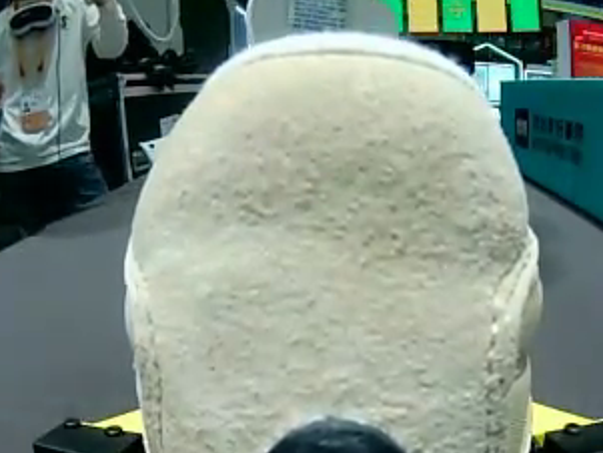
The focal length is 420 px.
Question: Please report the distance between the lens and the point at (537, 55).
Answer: The point at (537, 55) sits about 188.9 in away.

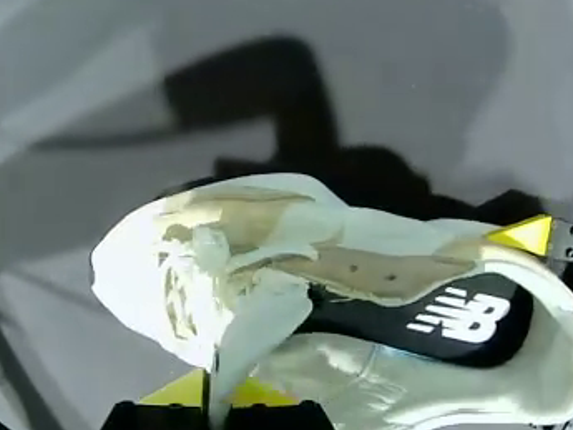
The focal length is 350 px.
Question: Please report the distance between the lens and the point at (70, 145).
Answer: The point at (70, 145) sits about 9.6 in away.

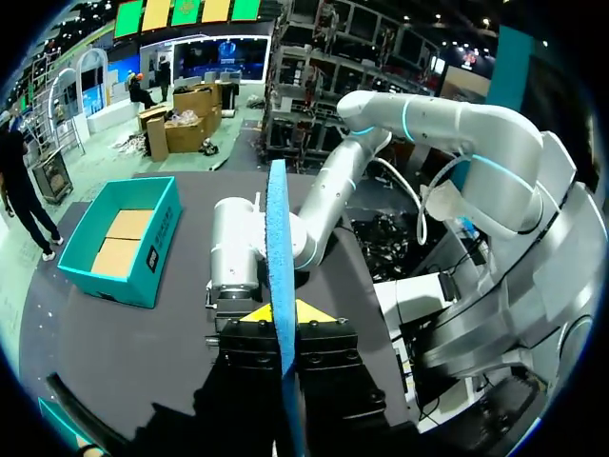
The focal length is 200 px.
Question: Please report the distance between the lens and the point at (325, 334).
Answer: The point at (325, 334) sits about 3.0 in away.

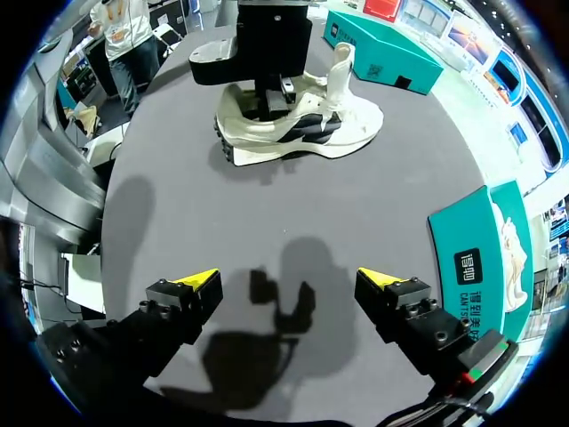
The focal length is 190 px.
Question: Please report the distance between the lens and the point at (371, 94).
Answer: The point at (371, 94) sits about 15.4 in away.

